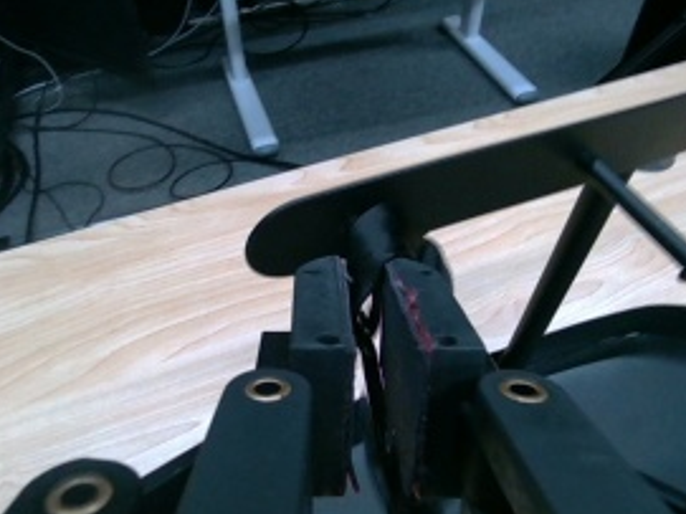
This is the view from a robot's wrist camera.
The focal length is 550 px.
| farther object (the bar near <532, 148> | the surface at <393, 54>) | The surface at <393, 54>. |
| the surface at <39, 84> distance from the bar near <532, 148> | 183 centimetres. |
| the surface at <682, 358> camera range | 31 centimetres. |
| distance from the surface at <302, 122> to the surface at <682, 358> | 130 centimetres. |
